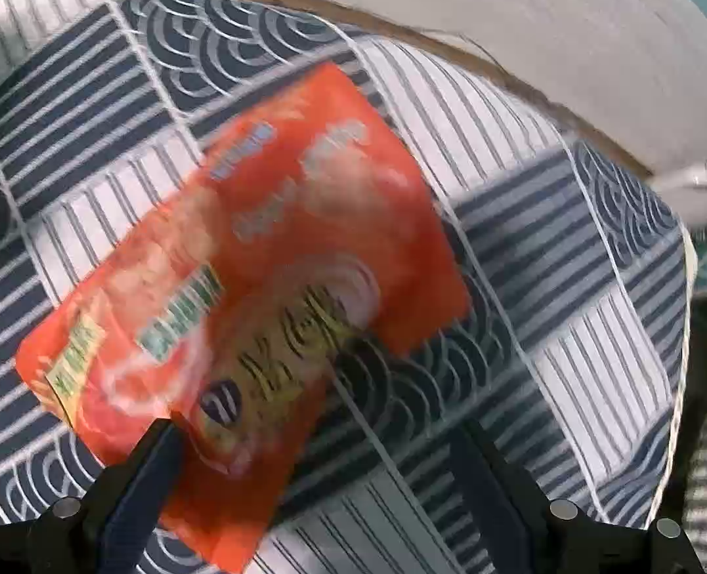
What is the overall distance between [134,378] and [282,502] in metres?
0.068

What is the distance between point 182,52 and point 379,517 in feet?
0.664

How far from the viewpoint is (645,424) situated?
0.545 feet

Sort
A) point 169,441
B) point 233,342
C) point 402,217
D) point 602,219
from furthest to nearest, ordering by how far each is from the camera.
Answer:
point 602,219, point 402,217, point 233,342, point 169,441

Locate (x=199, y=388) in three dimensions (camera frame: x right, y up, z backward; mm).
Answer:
(-47, -31, -115)

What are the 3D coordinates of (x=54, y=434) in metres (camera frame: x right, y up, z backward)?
(-0.110, -0.053, -0.113)

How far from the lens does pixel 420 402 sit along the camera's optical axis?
151 millimetres

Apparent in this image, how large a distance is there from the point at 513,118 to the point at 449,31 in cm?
57.1

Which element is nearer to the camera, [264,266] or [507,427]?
[264,266]

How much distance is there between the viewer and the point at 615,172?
0.605ft

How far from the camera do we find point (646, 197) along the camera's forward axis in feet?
0.620

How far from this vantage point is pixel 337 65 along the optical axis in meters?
0.150

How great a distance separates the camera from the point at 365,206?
0.456ft

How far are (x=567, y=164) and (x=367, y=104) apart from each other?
0.104m

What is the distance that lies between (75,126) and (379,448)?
177 millimetres

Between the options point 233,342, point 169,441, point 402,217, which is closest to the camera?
point 169,441

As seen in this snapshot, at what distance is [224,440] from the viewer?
0.379 feet

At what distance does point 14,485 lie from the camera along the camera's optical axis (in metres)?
0.102

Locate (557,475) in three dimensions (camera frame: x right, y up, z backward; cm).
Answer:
(9.7, -8.4, -15.6)

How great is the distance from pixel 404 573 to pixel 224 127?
0.193m

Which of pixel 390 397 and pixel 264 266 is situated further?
pixel 390 397

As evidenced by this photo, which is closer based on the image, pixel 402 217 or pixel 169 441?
pixel 169 441

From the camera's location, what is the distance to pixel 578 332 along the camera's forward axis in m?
0.171
